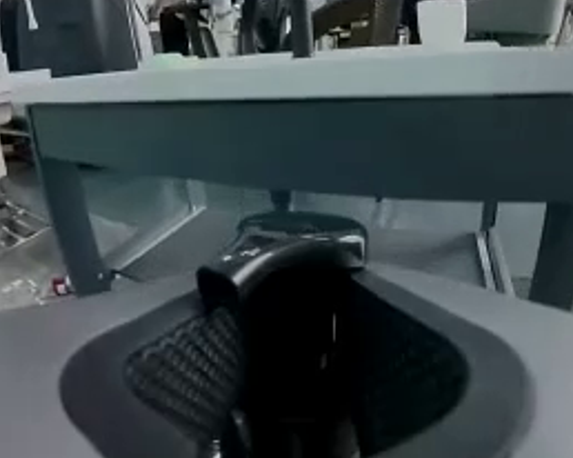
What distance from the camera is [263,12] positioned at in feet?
3.85

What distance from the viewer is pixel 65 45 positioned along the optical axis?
1.27 meters

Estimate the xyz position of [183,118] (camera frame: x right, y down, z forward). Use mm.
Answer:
(-98, -97, 294)

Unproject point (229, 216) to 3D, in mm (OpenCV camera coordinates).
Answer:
(-130, -25, 789)

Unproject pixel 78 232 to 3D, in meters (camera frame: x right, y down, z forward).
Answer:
(-0.345, 0.025, 0.540)

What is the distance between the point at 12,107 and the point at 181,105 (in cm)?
107.8

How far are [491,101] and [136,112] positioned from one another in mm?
323

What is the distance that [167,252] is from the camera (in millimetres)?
672

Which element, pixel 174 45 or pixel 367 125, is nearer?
pixel 367 125

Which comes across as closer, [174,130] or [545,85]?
[545,85]

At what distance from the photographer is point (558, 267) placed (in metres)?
0.26

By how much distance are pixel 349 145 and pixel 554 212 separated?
18.5 centimetres

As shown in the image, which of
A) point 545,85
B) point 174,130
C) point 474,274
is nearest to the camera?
point 545,85

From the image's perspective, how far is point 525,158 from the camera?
0.20m

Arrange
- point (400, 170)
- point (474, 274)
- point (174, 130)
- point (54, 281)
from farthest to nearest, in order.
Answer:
point (54, 281) → point (474, 274) → point (174, 130) → point (400, 170)

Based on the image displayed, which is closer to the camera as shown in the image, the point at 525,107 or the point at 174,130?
the point at 525,107

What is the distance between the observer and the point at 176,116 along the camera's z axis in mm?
297

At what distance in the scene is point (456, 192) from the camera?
23.4cm

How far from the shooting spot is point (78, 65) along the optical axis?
131.9 centimetres

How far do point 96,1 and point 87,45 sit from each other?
225mm

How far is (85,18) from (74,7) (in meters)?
0.08

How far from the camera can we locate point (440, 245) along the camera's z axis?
589 mm

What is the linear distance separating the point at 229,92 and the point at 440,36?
0.37 metres
